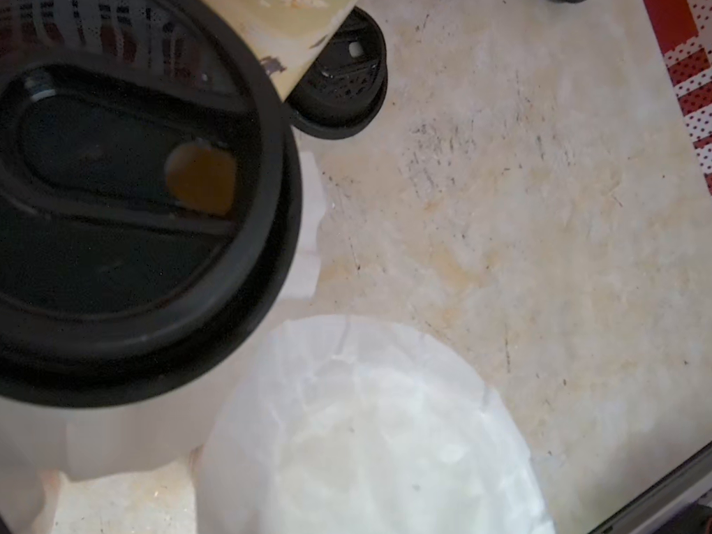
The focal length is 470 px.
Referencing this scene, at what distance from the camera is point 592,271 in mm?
421

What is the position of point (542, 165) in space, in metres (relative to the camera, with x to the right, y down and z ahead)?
(0.140, -0.072, 0.416)

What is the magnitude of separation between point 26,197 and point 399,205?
28.8 centimetres

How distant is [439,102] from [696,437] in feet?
1.111

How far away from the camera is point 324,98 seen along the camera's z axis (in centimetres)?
31.0

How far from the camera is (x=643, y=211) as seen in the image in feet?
1.514

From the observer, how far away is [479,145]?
1.278 ft

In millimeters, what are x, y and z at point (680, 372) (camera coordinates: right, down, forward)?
(264, 87, 448)

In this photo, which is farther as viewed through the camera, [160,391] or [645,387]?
[645,387]

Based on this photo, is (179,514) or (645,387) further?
(645,387)

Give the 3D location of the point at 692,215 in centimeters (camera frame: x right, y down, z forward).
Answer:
(28.9, -3.8, 49.1)

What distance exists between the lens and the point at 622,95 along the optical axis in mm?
475

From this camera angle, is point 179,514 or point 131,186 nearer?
point 131,186

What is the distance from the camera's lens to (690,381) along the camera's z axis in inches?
17.81

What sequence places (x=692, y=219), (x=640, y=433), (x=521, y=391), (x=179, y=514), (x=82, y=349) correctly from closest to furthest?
(x=82, y=349)
(x=179, y=514)
(x=521, y=391)
(x=640, y=433)
(x=692, y=219)

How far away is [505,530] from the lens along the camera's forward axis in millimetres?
105

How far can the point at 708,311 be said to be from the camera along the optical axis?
0.479 m

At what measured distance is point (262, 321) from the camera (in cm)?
10.4

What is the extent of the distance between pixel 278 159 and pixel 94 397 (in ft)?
0.178

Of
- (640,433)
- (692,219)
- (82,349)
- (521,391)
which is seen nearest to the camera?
(82,349)

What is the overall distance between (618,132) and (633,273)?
0.373 ft

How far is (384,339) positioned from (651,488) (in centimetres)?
41.3

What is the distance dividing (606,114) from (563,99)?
0.047 metres
